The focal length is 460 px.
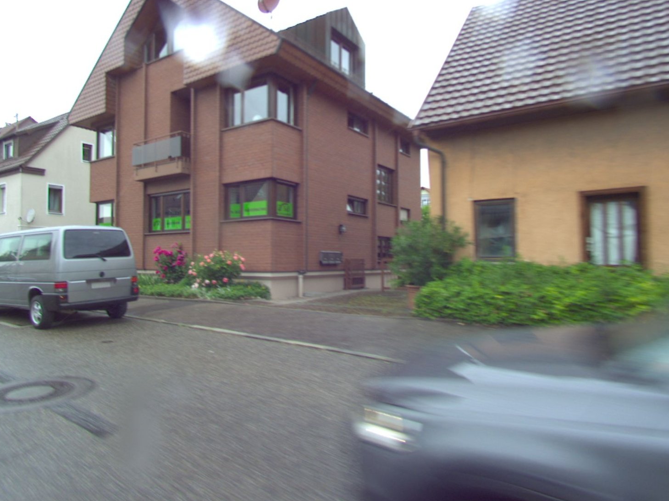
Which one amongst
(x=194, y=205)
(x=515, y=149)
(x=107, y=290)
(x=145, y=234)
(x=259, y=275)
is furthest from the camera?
(x=194, y=205)

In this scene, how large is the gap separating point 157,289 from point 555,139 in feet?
34.8

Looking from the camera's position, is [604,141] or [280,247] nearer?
[604,141]

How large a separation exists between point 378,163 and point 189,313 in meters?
10.8

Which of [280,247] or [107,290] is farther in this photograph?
[280,247]

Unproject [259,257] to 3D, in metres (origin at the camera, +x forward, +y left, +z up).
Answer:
(12.88, 2.15, -0.19)

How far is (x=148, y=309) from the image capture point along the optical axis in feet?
35.5

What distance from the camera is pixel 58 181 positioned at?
2228cm

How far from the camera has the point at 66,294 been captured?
789 centimetres

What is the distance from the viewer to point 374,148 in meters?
18.1

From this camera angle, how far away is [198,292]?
11.9 metres

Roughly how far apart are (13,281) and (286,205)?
7402 millimetres

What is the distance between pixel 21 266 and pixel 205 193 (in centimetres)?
634

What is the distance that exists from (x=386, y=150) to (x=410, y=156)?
2.54 meters

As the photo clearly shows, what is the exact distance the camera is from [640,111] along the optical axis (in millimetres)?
8503

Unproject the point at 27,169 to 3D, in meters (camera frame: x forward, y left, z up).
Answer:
(20.90, 14.99, 3.84)

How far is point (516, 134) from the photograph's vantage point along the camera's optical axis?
9.52 m

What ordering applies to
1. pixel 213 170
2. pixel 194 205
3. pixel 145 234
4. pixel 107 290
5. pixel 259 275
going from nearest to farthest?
pixel 107 290
pixel 259 275
pixel 213 170
pixel 145 234
pixel 194 205

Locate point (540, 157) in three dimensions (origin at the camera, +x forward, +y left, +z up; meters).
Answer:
(9.25, -3.94, 1.75)

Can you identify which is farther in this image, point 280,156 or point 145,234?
point 145,234

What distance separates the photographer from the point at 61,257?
7.91 metres

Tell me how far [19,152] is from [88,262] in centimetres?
1920

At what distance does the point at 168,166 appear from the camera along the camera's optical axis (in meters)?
14.2
